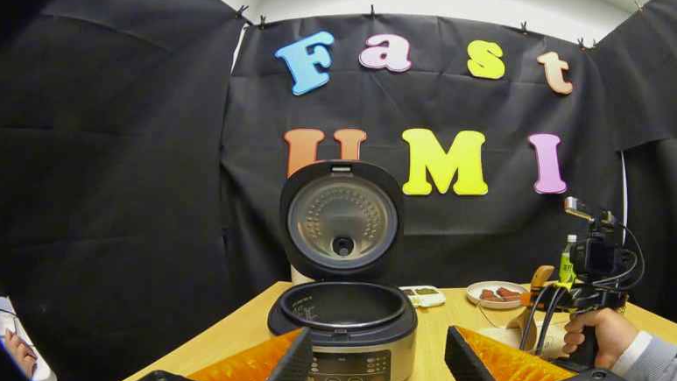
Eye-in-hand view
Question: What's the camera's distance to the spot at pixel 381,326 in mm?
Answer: 333 mm.

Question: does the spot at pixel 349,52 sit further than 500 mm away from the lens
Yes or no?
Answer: Yes.

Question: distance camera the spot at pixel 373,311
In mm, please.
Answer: 456 mm.

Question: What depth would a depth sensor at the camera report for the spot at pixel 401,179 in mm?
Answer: 1067 mm.

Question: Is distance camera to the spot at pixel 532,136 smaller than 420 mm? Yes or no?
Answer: No.

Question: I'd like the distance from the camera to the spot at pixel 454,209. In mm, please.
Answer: 1019 mm.

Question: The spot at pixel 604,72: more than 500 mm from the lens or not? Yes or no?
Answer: Yes.

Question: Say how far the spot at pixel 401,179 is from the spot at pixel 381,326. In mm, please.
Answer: 802 mm.

